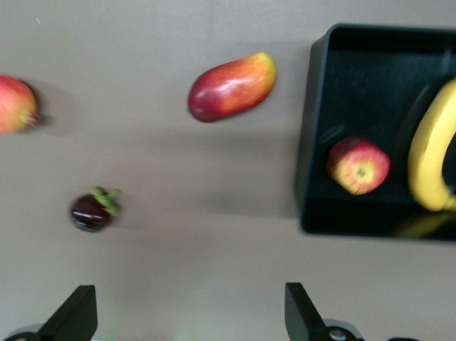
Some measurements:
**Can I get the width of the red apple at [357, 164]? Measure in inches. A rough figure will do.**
About 3 inches, judging by the image.

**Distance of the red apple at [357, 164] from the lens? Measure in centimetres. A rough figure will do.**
Approximately 40 centimetres.

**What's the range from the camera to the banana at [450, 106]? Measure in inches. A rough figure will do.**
Its depth is about 16 inches.

